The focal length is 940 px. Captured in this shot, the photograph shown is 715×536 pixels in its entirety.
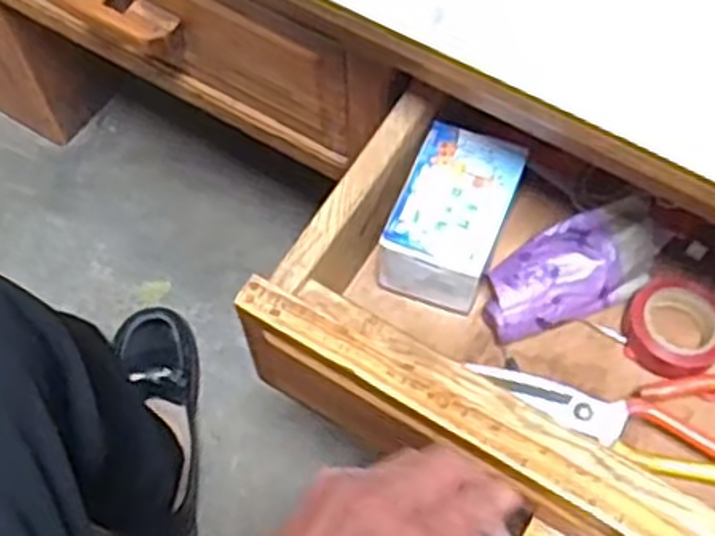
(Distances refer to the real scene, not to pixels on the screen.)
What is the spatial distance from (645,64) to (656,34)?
2.0 centimetres

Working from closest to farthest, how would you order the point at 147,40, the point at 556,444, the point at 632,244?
the point at 556,444, the point at 632,244, the point at 147,40

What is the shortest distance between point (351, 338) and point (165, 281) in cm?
51.6

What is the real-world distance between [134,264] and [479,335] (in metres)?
0.51

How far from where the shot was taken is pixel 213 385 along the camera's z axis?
3.054ft

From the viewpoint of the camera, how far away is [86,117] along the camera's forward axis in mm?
1091

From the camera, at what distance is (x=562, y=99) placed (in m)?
0.49

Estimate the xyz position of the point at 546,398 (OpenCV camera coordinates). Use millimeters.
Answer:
(118, 81, 585)

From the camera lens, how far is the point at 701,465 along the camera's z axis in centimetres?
57.1

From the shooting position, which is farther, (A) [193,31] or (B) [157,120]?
(B) [157,120]

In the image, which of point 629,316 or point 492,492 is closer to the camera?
point 492,492

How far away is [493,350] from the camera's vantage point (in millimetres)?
617

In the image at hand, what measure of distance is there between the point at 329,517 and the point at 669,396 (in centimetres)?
26.1

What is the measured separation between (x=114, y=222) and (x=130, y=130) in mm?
129

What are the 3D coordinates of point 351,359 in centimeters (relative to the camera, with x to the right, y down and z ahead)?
(-0.3, 5.0, 51.1)

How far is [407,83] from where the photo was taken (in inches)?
23.98

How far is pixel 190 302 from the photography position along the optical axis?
39.51 inches

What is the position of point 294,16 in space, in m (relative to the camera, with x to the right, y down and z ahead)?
(-0.041, -0.163, 0.606)

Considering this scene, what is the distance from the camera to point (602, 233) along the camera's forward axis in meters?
0.61

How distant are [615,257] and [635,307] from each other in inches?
1.40

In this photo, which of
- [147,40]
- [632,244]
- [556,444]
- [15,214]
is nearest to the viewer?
[556,444]

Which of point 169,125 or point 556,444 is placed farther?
point 169,125

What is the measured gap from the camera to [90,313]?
0.98 meters
